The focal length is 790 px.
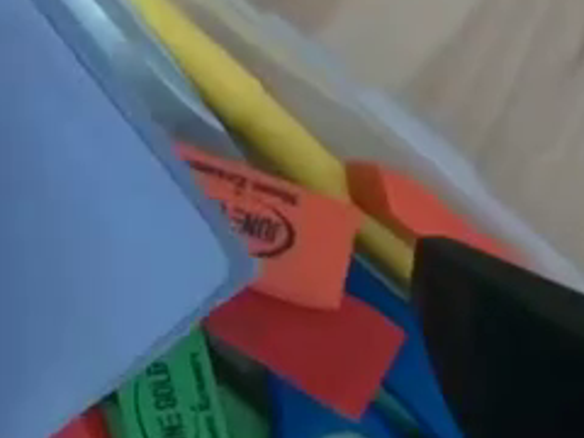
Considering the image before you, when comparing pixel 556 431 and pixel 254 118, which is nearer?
pixel 556 431

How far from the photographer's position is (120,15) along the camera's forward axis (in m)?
0.150

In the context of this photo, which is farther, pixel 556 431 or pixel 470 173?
pixel 470 173

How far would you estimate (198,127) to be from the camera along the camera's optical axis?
149 millimetres

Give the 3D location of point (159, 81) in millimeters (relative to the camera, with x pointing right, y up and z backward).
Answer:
(-25, 26, -147)

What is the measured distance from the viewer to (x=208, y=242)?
102mm

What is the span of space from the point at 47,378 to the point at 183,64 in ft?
0.276

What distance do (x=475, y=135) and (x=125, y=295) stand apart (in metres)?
0.108

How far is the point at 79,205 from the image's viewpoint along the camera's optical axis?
0.324 ft

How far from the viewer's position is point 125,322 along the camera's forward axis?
9.9cm

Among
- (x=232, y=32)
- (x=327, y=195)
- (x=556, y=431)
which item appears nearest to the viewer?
(x=556, y=431)

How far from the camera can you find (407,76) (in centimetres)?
18.0

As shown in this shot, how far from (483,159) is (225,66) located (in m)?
0.061

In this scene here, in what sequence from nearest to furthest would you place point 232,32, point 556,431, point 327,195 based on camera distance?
point 556,431 → point 327,195 → point 232,32

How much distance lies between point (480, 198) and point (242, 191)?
61 millimetres

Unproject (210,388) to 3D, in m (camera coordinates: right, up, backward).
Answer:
(-0.017, -0.034, -0.162)

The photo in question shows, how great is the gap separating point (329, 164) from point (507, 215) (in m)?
0.045

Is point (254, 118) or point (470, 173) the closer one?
point (254, 118)

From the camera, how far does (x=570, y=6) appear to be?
0.183 m

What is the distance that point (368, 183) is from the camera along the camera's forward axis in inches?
6.19

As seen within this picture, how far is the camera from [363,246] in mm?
161

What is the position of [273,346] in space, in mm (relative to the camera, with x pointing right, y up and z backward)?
(-4, -23, -152)

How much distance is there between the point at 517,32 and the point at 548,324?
0.362 ft
